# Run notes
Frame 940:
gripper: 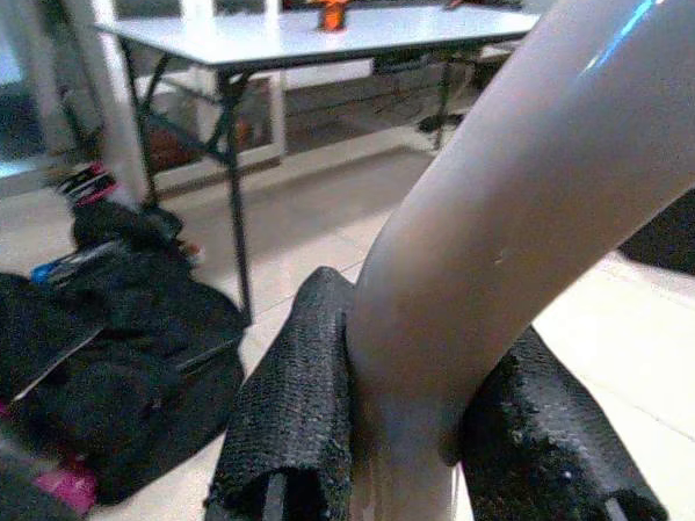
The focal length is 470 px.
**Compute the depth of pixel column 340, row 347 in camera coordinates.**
64 millimeters

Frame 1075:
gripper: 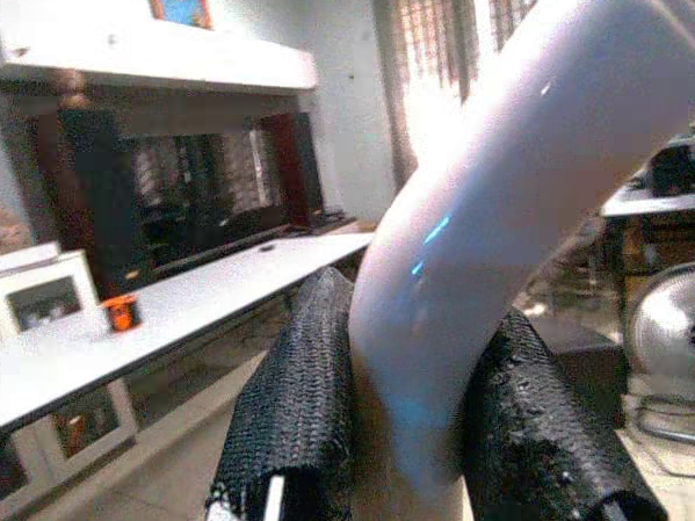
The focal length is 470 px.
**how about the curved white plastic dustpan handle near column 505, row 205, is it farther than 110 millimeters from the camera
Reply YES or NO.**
NO

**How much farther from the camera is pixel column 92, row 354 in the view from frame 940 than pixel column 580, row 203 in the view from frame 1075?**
734 millimeters

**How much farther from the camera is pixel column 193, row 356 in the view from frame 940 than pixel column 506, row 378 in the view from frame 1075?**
804 millimeters

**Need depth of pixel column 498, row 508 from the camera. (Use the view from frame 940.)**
61 millimeters

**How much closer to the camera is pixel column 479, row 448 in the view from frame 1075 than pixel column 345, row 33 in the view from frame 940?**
1194 millimeters

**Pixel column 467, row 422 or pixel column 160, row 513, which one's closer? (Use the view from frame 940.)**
pixel column 467, row 422

